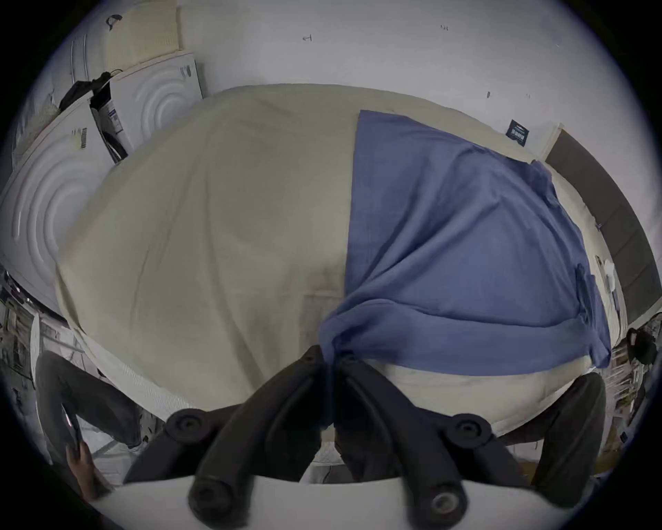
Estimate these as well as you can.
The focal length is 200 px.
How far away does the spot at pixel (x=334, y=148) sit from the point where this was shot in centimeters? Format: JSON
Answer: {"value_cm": 25.2}
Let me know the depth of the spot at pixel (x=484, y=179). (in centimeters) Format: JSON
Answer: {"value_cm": 23.1}
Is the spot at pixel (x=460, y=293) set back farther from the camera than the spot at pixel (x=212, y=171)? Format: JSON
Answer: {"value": false}
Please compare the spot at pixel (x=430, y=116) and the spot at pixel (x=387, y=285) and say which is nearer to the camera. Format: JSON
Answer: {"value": "spot at pixel (x=387, y=285)"}
